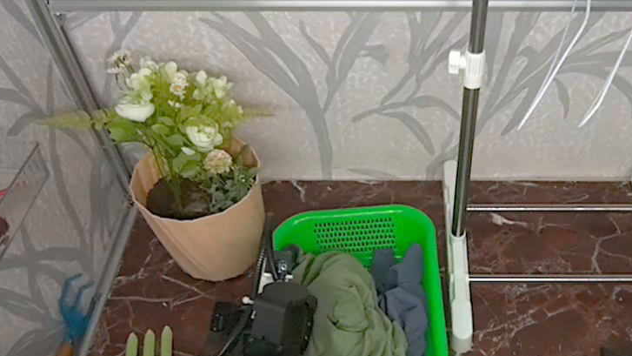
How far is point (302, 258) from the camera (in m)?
1.02
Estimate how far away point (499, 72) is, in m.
1.09
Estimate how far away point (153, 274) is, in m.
1.10
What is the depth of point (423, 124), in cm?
117.8
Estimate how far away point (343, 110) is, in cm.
115.5
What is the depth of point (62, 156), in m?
1.06
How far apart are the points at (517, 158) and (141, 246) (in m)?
0.71
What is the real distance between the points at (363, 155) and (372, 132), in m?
0.06
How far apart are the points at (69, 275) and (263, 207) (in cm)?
35.0
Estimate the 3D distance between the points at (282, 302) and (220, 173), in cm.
36.1
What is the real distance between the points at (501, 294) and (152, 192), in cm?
59.8
